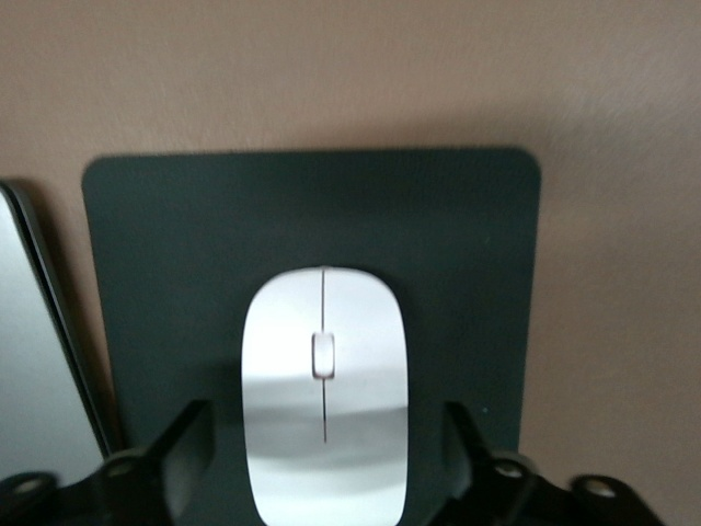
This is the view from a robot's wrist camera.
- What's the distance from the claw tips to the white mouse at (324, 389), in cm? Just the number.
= 2
